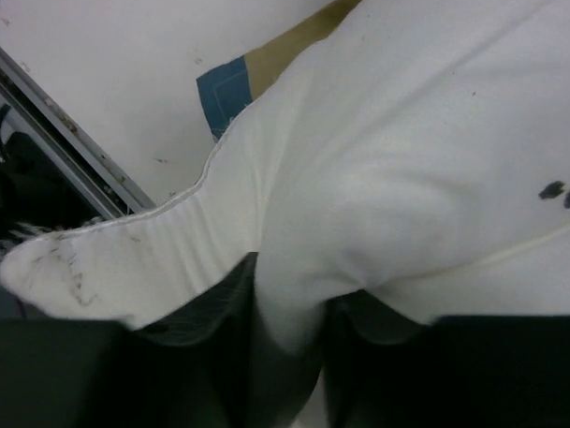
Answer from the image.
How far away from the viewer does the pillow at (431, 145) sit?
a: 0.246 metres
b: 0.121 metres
b: 0.121 metres

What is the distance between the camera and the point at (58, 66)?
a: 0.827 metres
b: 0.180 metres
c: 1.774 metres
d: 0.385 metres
d: 0.385 metres

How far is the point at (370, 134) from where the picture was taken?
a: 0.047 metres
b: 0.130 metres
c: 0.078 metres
b: 0.130 metres

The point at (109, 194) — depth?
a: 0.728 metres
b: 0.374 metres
b: 0.374 metres

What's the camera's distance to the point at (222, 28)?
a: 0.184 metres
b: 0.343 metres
b: 0.343 metres

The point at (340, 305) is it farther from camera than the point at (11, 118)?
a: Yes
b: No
b: No

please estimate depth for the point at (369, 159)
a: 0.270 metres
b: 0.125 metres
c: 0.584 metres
b: 0.125 metres

